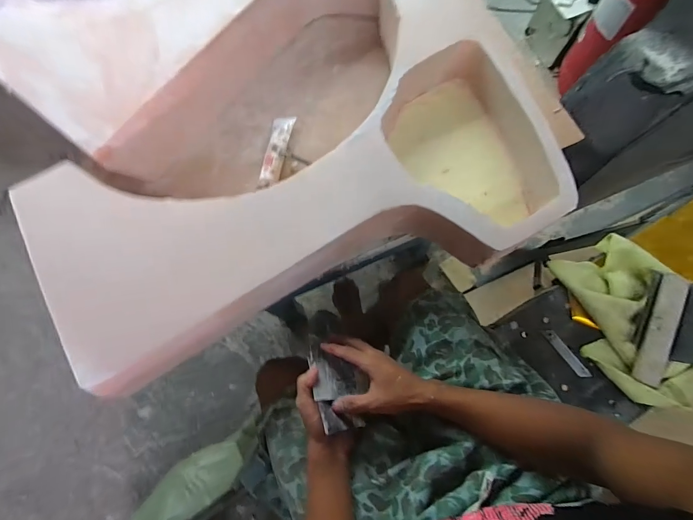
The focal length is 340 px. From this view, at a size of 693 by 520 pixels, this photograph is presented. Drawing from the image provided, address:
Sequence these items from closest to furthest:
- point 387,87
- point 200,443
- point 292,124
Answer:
point 387,87 → point 292,124 → point 200,443

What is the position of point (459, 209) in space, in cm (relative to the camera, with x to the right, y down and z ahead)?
(16.6, -7.4, 50.3)

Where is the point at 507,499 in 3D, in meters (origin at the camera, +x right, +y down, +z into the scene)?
(0.201, 0.299, 0.429)

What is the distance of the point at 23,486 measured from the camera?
51.16 inches

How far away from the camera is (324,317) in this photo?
1285 millimetres

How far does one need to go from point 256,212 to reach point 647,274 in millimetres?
693

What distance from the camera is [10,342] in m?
1.404

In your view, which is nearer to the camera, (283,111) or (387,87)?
(387,87)

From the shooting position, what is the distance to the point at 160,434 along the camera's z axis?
4.077ft

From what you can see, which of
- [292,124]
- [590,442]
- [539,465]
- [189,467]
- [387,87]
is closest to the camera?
[590,442]

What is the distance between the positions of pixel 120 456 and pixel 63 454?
0.242 meters

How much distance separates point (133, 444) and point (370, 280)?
3.495 ft

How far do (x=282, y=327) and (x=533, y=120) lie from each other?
105.4 cm

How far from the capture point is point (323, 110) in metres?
0.746

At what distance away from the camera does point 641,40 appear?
2.507 feet

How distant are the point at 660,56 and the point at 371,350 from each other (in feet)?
2.971

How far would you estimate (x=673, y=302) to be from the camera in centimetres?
59.3

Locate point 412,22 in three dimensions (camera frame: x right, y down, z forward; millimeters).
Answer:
(116, -418, 604)

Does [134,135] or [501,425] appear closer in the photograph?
[501,425]

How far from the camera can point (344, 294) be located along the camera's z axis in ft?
3.551

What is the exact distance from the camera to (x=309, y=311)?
1362 millimetres

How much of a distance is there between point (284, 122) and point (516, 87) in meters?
0.427

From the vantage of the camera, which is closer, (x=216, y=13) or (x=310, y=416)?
(x=310, y=416)
